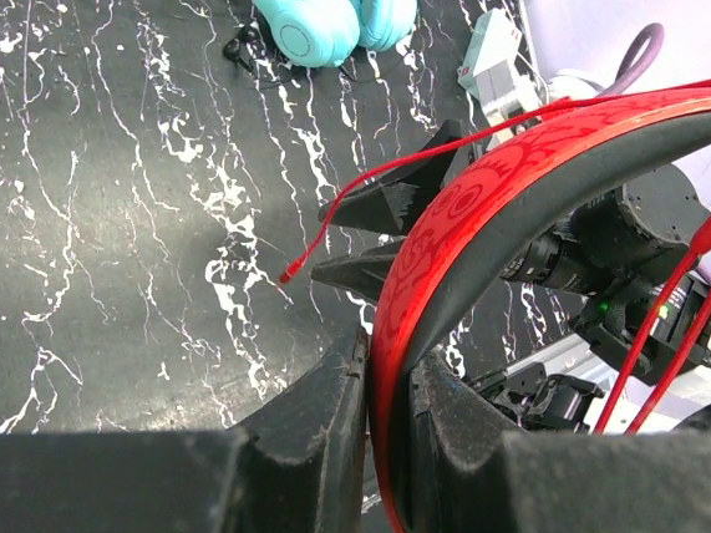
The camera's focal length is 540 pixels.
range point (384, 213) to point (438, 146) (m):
0.07
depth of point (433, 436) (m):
0.07
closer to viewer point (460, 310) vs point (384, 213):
point (460, 310)
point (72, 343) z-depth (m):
0.44
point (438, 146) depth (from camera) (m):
0.37
